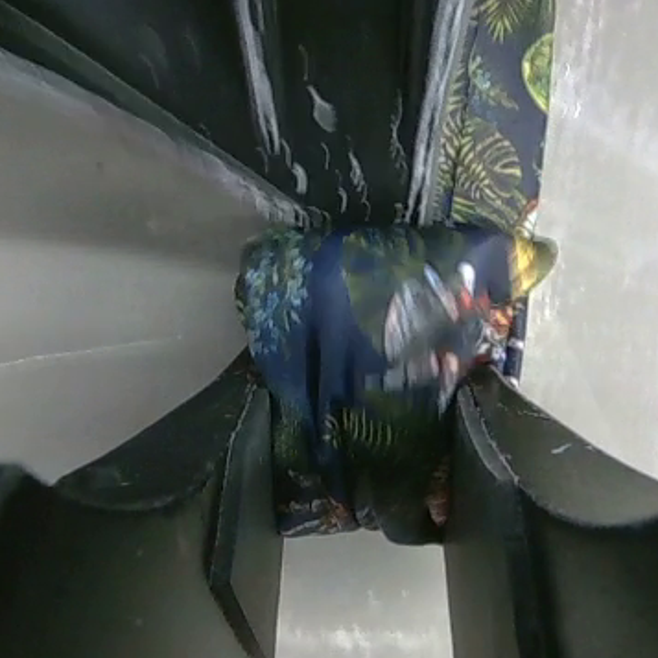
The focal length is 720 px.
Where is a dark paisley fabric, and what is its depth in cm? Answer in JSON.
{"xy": [369, 323], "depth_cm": 10.8}
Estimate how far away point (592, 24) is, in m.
0.16
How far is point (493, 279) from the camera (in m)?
0.12
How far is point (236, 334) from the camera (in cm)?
15.5
